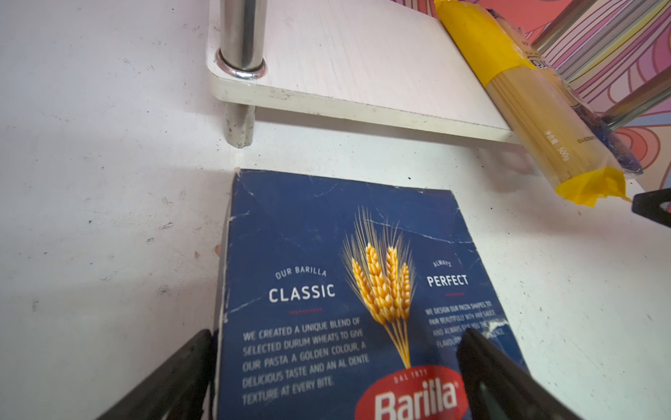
Measured from the camera, the closer of pixel (48, 288) and pixel (116, 171) is pixel (48, 288).
Measured from the camera, the closer of pixel (440, 296) and pixel (626, 170) is pixel (440, 296).
Measured from the camera, the closer of pixel (70, 317) and pixel (84, 4) is pixel (70, 317).
The z-distance from the camera to pixel (186, 249) is 16 centimetres.
The Euclidean distance from pixel (48, 288) to pixel (440, 296) measures 20 centimetres.
The real-world distance between pixel (116, 171) and pixel (626, 170) is approximately 46 centimetres.
